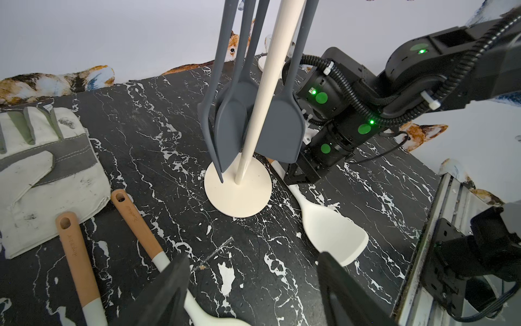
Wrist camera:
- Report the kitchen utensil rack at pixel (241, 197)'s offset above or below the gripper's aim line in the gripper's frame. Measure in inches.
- Go 5.2 inches down.
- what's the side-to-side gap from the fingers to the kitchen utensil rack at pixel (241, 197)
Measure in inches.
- 1.0 inches left, approximately.
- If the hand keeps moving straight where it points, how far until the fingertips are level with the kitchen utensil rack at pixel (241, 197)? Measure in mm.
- 221 millimetres in the pointing direction.
